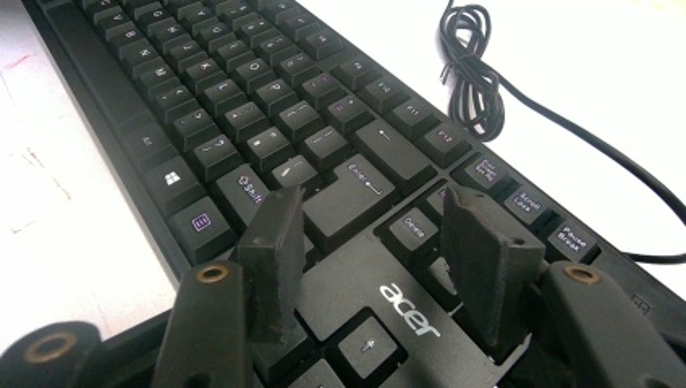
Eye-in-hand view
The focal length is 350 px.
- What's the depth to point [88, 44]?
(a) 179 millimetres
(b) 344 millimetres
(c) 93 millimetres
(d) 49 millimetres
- a
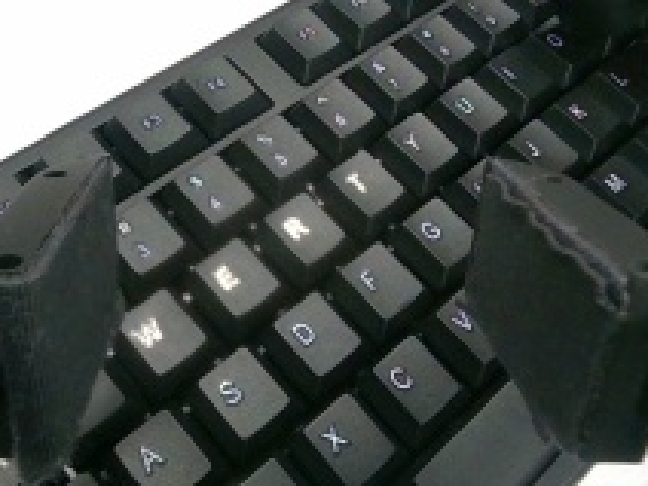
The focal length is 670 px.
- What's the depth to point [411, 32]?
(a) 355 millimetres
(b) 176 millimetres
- b
